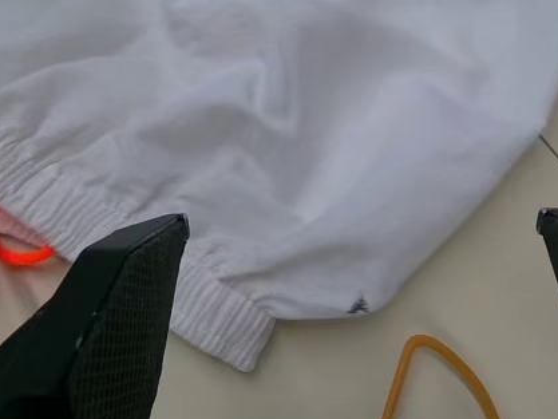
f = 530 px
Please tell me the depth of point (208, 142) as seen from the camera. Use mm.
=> 238 mm or so.
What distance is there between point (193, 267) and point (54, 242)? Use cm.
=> I'd say 5.4 cm.
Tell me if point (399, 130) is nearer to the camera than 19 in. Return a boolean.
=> True
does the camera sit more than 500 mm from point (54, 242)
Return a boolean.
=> False
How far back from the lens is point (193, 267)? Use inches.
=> Estimated at 8.4 in.
